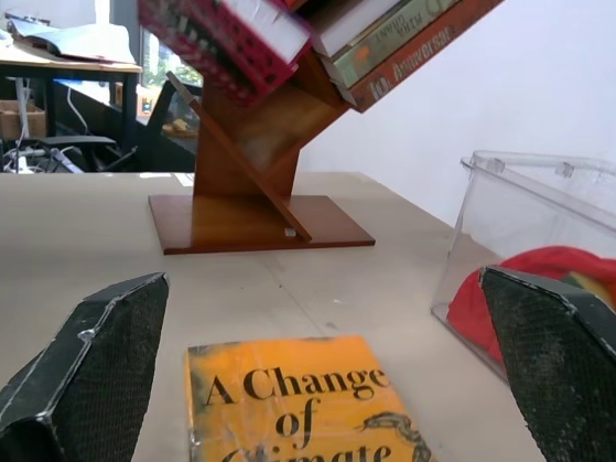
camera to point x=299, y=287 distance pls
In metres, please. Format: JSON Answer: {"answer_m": 0.486}
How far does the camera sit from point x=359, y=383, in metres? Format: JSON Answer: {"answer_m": 0.326}
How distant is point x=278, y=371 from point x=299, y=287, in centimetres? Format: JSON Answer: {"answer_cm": 16.6}
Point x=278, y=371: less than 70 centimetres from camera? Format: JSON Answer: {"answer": true}
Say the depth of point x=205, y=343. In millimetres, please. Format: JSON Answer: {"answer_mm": 378}
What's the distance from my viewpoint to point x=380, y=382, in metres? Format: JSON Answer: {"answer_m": 0.330}
